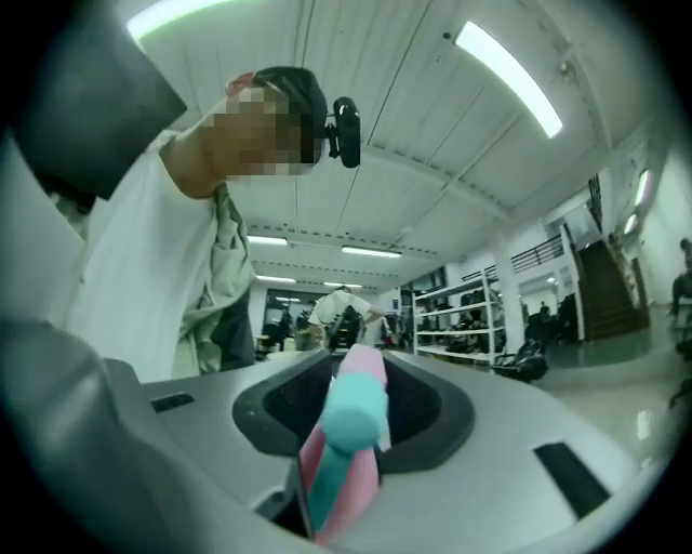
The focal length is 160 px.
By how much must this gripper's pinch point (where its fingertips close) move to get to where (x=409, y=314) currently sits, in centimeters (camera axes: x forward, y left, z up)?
(495.7, -192.4, -130.8)

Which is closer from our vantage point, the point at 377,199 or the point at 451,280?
the point at 377,199

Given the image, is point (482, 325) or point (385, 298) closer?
point (482, 325)

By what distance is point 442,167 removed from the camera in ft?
5.356

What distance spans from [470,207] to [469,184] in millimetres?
529

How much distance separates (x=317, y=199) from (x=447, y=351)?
385.3 centimetres

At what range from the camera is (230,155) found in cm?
17.7

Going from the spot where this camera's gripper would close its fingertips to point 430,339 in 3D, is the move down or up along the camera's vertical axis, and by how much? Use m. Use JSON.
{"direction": "down", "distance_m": 1.702}

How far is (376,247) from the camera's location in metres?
3.541

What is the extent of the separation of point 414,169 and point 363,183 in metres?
0.684

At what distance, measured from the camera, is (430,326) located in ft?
12.453

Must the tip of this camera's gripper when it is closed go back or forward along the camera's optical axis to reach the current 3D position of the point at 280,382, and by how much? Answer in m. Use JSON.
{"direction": "back", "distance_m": 0.047}

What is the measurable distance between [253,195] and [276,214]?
1.754 feet

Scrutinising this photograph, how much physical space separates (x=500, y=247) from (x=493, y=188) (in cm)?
118.2

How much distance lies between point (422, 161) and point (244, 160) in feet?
6.803

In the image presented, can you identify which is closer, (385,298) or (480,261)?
(480,261)

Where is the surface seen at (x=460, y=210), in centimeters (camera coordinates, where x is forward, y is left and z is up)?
(232.6, -182.1, 102.9)

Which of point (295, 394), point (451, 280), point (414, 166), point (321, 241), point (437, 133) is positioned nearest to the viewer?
point (295, 394)

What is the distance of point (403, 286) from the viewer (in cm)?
541.9

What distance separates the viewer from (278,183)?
1971 millimetres

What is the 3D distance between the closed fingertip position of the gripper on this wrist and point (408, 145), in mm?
2042

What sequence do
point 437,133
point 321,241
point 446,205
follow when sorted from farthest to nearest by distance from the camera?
point 321,241, point 446,205, point 437,133

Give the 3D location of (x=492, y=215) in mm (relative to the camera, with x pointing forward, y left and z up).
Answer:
(2309, -2558, 1019)

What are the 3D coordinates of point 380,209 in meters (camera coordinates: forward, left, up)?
(2.498, -0.476, 1.009)

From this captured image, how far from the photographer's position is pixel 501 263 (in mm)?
2348

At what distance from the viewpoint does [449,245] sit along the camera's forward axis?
341.7 cm

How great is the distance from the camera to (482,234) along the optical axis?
8.972 ft
